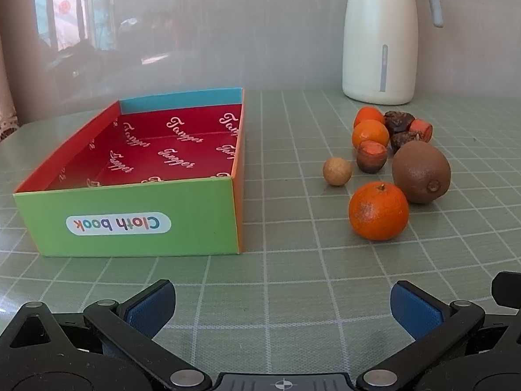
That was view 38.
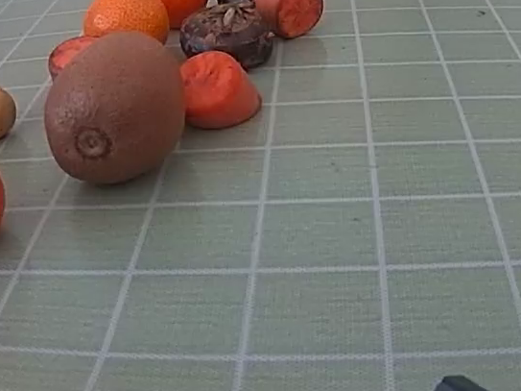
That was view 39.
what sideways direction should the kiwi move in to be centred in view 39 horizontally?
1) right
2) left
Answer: 1
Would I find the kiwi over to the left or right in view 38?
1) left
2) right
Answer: 2
